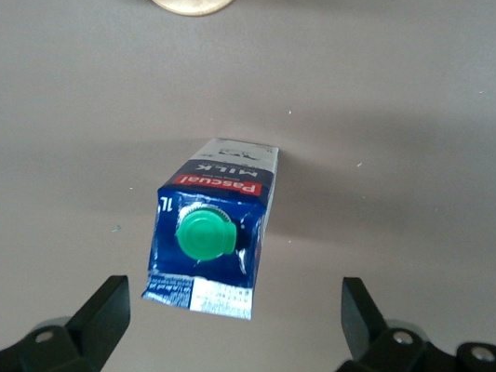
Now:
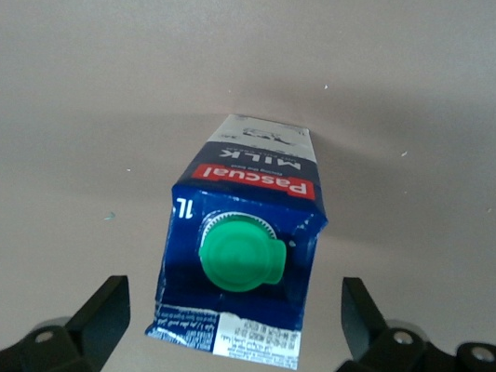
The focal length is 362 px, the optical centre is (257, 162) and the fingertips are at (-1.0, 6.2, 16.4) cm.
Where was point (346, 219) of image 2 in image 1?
[316, 223]
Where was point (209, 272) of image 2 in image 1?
[184, 247]
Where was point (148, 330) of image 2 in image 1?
[143, 294]
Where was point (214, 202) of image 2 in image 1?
[187, 199]
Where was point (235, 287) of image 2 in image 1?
[202, 257]
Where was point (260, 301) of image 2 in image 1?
[221, 268]
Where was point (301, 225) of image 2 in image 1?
[248, 213]
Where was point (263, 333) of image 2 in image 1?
[225, 291]
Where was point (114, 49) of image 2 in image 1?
[116, 90]
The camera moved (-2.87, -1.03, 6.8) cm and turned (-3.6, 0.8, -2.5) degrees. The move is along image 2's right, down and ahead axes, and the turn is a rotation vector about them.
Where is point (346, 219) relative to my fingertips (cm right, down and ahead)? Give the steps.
In image 1: (316, 223)
Lens distortion: small
Corrected for the turn = (316, 223) rotated by (3.6, -0.8, 2.5) degrees = (308, 202)
Shift in x = 308 - 346 = -38 px
Pixels from centre = 308 - 257 = 51 px
Depth = (focal length * move right - pixels from centre * move ahead) / shift = (362 * (-2.87) - 51 * 6.8) / (-38) = (-1038.94 - 346.8) / (-38) = -1385.74 / (-38) = 36.5 cm
Right of the camera = (x - centre x) * depth / focal length = (346 - 257) * 36.5 / 362 = 9.0 cm
Down from the camera = (y - centre y) * depth / focal length = (219 - 162) * 36.5 / 362 = 5.7 cm
Offset = (right, down, depth) - fingertips = (9.0, 5.7, 36.5) - (-1.0, 6.2, 16.4) = (10.0, -0.5, 20.1) cm
If I closed now, would that point be between the fingertips? no
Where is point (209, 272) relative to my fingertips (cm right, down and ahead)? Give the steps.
In image 1: (184, 247)
Lens distortion: small
Corrected for the turn = (184, 247) rotated by (3.6, -0.8, 2.5) degrees = (177, 220)
Shift in y = 220 - 272 = -52 px
Pixels from centre = 220 - 162 = 58 px
Depth = (focal length * move down - pixels from centre * move ahead) / shift = (362 * (-1.03) - 58 * 6.8) / (-52) = (-372.86 - 394.4) / (-52) = -767.26 / (-52) = 14.8 cm
Right of the camera = (x - centre x) * depth / focal length = (209 - 257) * 14.8 / 362 = -2.0 cm
Down from the camera = (y - centre y) * depth / focal length = (272 - 162) * 14.8 / 362 = 4.5 cm
Offset = (right, down, depth) - fingertips = (-2.0, 4.5, 14.8) - (-1.0, 6.2, 16.4) = (-1.0, -1.7, -1.6) cm
If I closed now, would that point be between the fingertips? no
